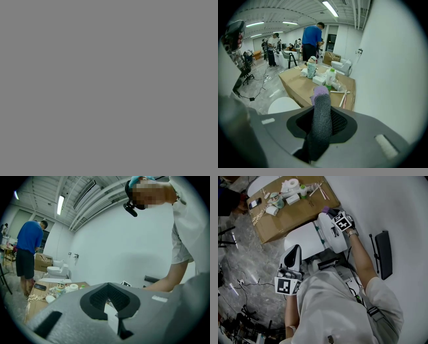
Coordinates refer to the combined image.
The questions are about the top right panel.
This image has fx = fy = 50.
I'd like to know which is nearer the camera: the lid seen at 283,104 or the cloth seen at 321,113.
The cloth, it seems.
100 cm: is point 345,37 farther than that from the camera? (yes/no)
Yes
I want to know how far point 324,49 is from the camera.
It's roughly 342.6 cm from the lens.
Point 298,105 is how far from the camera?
The camera is 48.2 cm from point 298,105.
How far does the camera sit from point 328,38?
Its depth is about 298.4 cm.
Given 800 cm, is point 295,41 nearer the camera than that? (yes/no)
Yes
